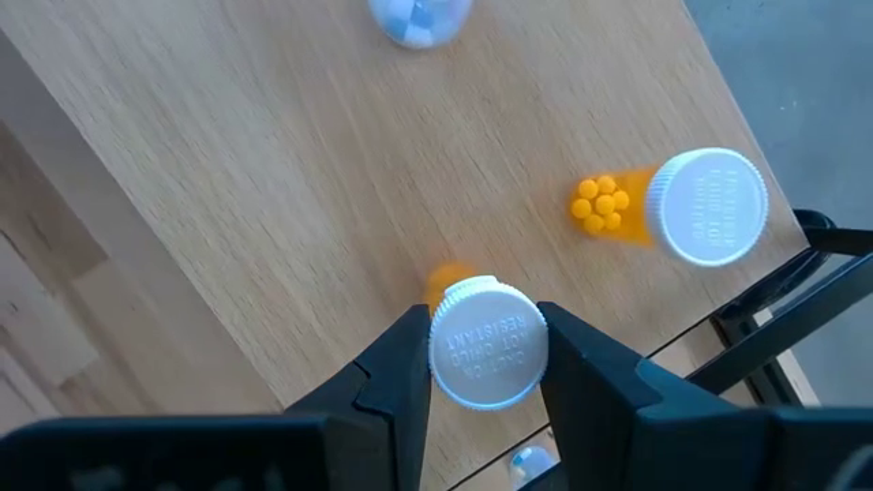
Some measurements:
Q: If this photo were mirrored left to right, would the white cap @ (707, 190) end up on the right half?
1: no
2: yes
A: 1
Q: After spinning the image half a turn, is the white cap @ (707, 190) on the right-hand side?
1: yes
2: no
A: 2
